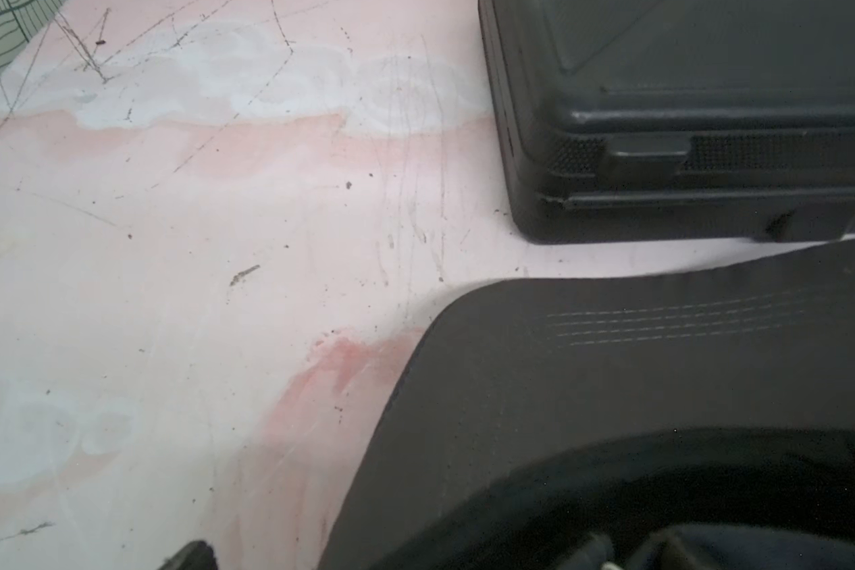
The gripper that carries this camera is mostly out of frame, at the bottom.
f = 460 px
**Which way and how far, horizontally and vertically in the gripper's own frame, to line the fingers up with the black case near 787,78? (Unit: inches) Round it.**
4 inches right and 3 inches up

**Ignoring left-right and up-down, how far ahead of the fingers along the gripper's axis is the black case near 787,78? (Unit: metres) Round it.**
0.10 metres

